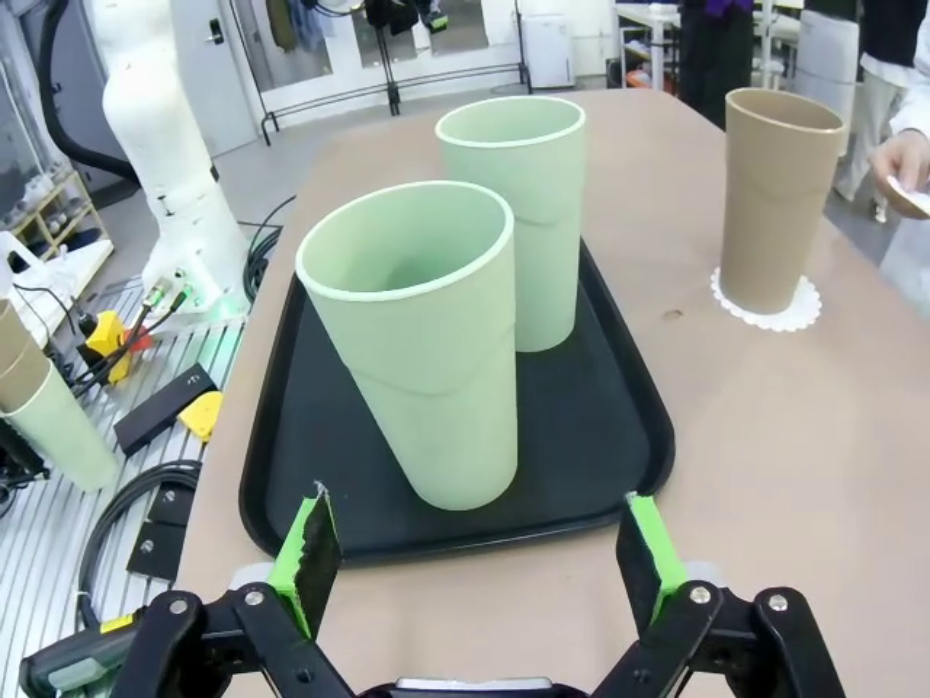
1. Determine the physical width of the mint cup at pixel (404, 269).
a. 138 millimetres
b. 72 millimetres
b.
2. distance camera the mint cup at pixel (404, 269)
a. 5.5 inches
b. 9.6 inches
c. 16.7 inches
b.
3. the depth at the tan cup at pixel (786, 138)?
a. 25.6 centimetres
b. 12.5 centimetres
a.
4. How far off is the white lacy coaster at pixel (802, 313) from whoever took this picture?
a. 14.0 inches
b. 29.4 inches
a.
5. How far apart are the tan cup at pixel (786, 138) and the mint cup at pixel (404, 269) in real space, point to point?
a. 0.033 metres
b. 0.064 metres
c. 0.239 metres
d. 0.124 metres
c.
